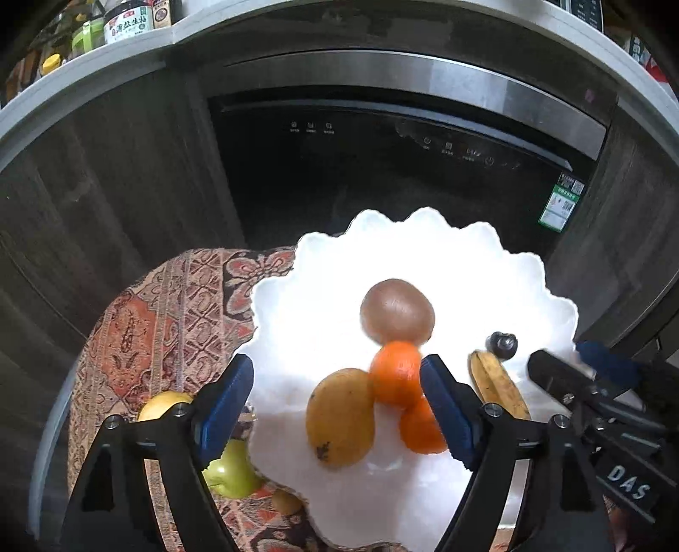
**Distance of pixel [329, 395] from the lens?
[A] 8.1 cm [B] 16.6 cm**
B

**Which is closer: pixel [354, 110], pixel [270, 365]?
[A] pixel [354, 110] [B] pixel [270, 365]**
B

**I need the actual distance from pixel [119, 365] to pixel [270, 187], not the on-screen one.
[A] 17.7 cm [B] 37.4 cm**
B

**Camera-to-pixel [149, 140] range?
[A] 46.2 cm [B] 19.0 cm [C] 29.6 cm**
C

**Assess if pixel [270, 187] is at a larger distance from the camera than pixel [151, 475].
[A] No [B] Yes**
B

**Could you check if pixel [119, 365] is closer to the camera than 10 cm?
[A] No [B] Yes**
A

